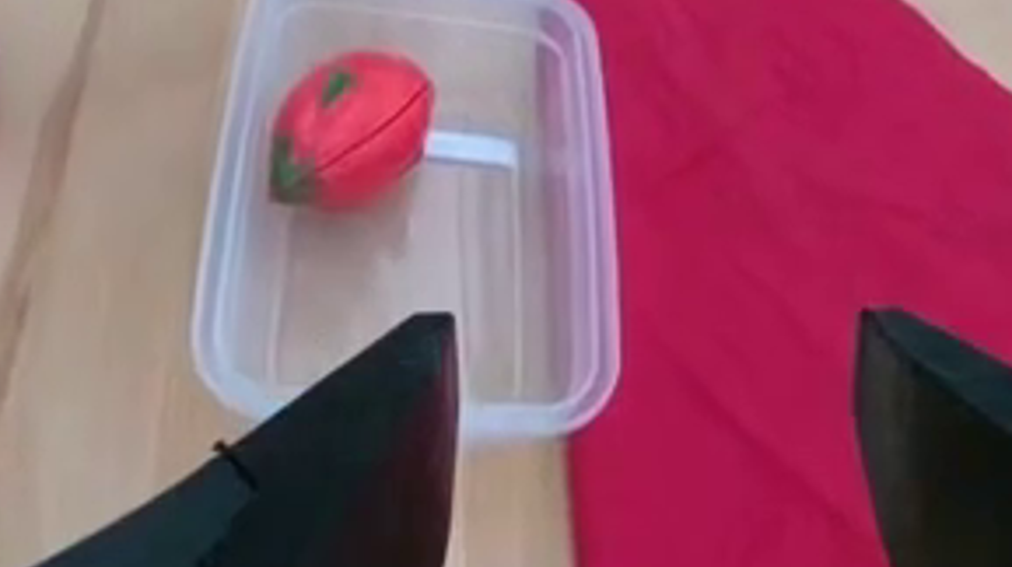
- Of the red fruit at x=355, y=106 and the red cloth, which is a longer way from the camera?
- The red cloth.
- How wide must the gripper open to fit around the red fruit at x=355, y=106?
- About 0.048 meters.
